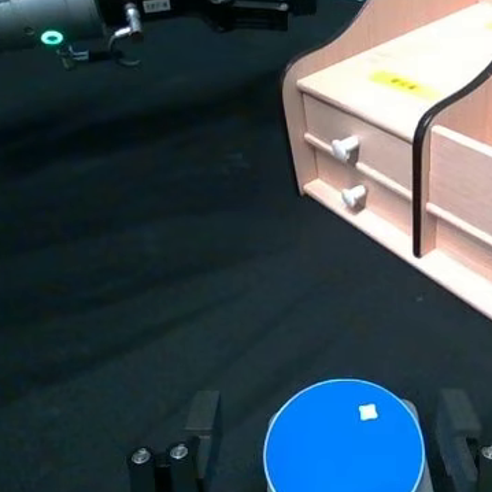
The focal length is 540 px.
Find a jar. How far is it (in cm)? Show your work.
Pixel: (346, 455)
Endpoints: (264, 449), (425, 456)
Size in the image = sqrt((425 - 264)^2 + (456 - 449)^2) = 161 px
Actual size: about 5.4 cm
Distance = focal length * actual size / size in the image = 540 * 5.4 / 161 = 18.1 cm
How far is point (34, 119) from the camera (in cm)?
54.2
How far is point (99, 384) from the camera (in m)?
0.282
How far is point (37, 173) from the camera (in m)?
0.460
